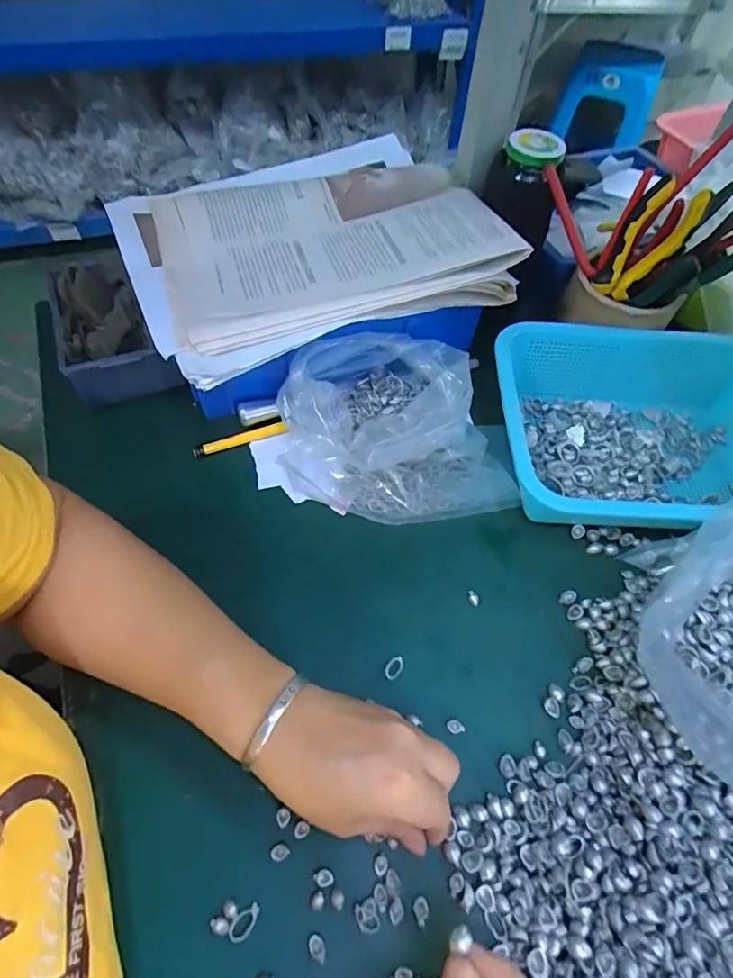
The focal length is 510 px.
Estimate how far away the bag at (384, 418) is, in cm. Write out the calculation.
Edges: (286, 473), (509, 473)
True span ≈ 18.4 cm
Apparent span = 509 − 286 = 223 px
Distance from the camera = focal length × true span / apparent span = 510 × 18.4 / 223 = 42.1 cm
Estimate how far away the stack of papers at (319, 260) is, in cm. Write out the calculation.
Edges: (149, 333), (529, 244)
True span ≈ 33.5 cm
Apparent span = √((529 − 149)² + (333 − 244)²) = 390 px
Distance from the camera = focal length × true span / apparent span = 510 × 33.5 / 390 = 43.8 cm
